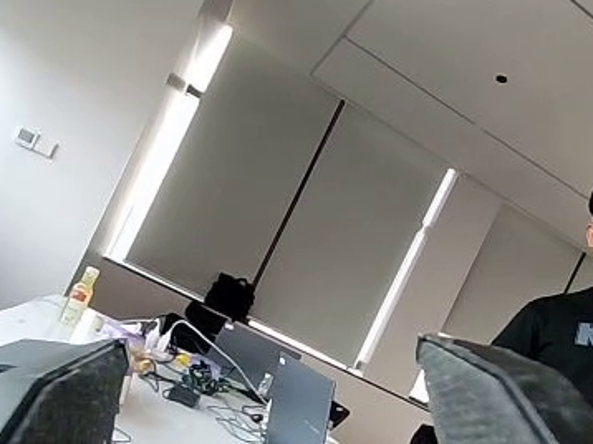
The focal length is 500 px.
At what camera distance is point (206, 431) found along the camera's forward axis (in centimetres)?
104.5

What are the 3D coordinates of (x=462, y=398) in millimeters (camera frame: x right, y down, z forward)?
(27, 29, 80)

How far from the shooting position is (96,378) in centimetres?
8.1

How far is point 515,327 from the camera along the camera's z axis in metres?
1.223

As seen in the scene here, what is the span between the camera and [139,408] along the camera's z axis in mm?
988

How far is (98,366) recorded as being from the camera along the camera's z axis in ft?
0.272

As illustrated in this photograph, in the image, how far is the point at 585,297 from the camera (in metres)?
1.206

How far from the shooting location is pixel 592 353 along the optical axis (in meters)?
1.101

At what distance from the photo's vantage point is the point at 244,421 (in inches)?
51.10

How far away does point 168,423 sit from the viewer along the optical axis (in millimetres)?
968

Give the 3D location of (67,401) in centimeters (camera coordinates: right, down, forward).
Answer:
(-3.4, 2.7, 7.0)
